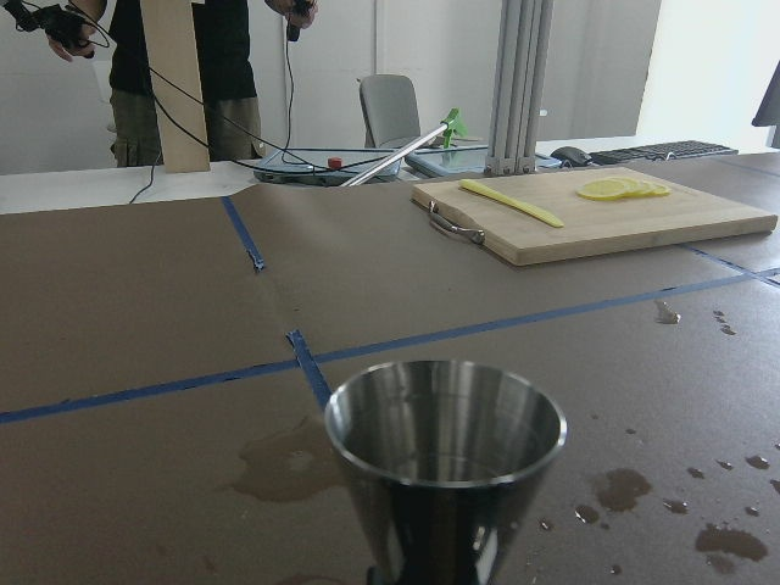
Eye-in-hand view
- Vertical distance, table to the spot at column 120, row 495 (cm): 0
